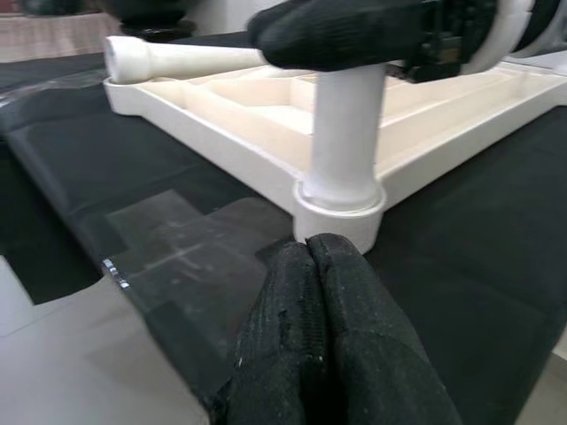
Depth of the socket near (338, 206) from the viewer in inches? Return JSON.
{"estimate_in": 7.2}
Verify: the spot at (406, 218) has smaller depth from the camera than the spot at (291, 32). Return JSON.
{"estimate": false}
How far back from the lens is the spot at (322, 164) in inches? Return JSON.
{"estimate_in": 7.1}
